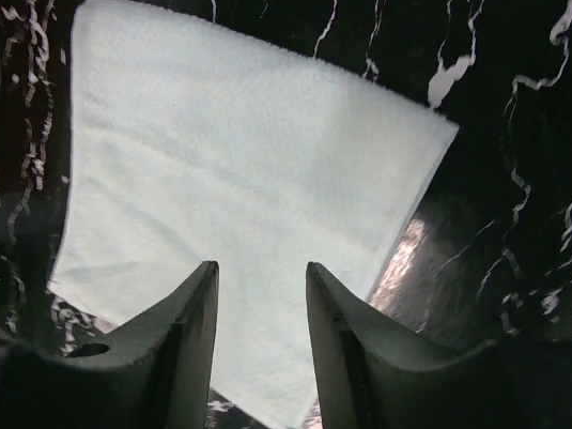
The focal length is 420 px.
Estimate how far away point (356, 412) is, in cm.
6.7
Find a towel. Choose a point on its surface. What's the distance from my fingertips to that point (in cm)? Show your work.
Where the fingertips would meet: pixel (261, 270), depth: about 14.9 cm
Towel: pixel (230, 149), depth: about 26.6 cm
Ahead = object depth - fingertip depth = 26.6 - 14.9 = 11.7 cm
Right of the fingertips: about -2.1 cm
Down from the fingertips: about -6.1 cm
Total distance = sqrt(ahead^2 + right^2 + down^2) = sqrt(11.7^2 + (-2.1)^2 + (-6.1)^2) = 13.4 cm
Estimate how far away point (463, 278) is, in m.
0.23
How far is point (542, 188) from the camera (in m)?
0.20
